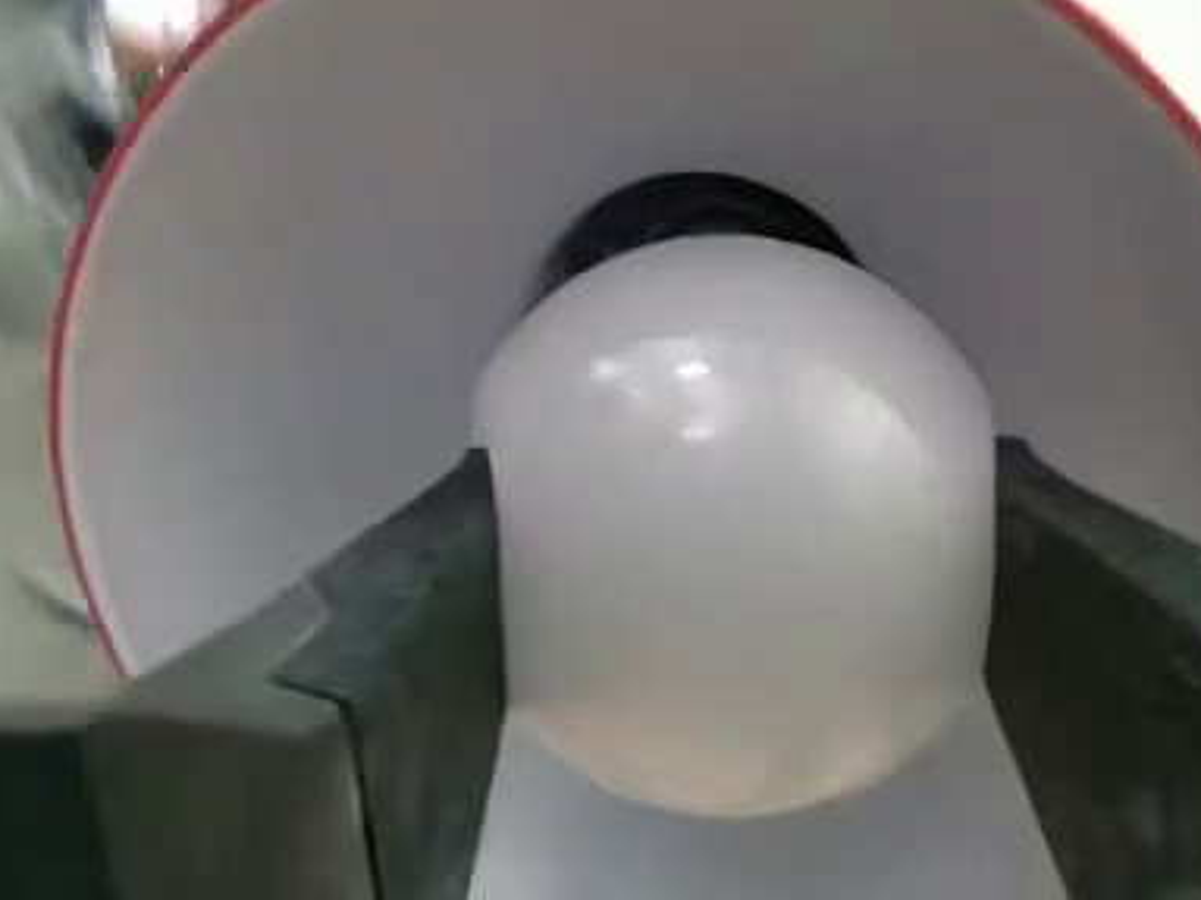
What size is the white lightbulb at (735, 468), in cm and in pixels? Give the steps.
Physical size: about 5.6 cm
Edge pixels: (735, 239), (735, 816)
Size in pixels = 816 - 239 = 577 px
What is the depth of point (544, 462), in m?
0.093
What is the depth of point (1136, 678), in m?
0.069
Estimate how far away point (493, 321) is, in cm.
13.3
